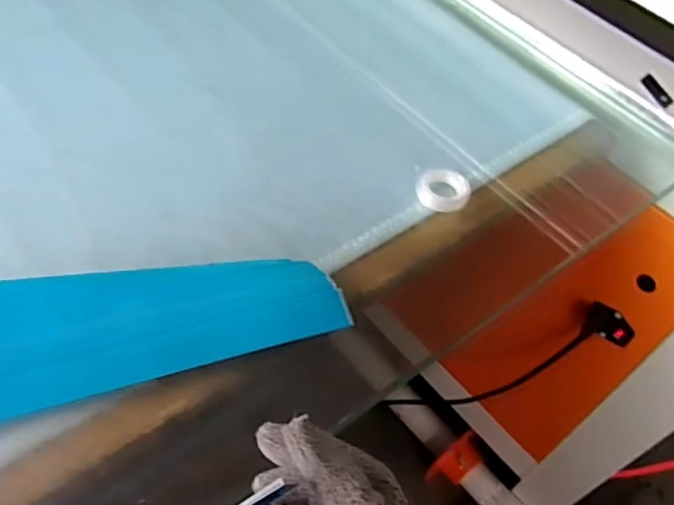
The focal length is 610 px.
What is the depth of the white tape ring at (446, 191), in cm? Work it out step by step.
Edge pixels: (415, 191), (471, 191)
Real span ≈ 4.4 cm
Span in the image = 471 - 415 = 56 px
Distance = focal length × real span / span in the image = 610 × 4.4 / 56 = 47.9 cm
